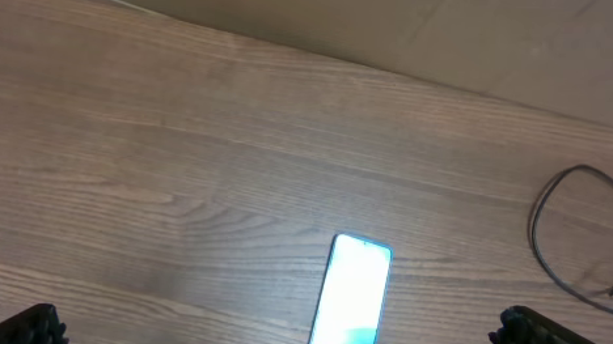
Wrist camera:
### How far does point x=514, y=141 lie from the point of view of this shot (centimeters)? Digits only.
64.7

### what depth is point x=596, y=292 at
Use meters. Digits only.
0.595

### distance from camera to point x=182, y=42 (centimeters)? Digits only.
58.8

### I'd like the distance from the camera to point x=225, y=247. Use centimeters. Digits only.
51.0

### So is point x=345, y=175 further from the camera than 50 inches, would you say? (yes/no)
no

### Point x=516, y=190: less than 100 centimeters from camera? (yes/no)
yes

